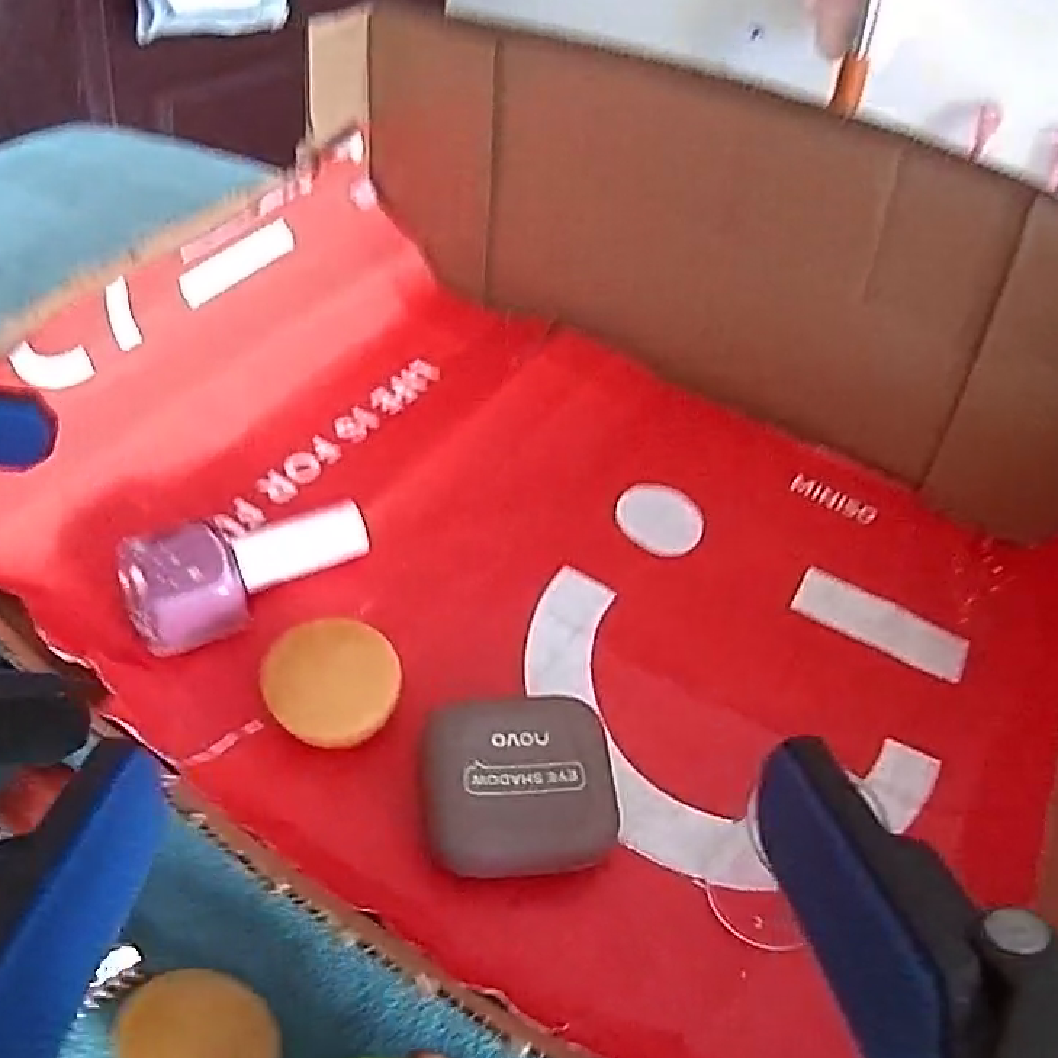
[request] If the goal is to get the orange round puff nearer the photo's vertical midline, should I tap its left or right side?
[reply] left
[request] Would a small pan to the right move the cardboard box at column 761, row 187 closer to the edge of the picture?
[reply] no
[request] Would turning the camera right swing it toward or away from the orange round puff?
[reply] away from
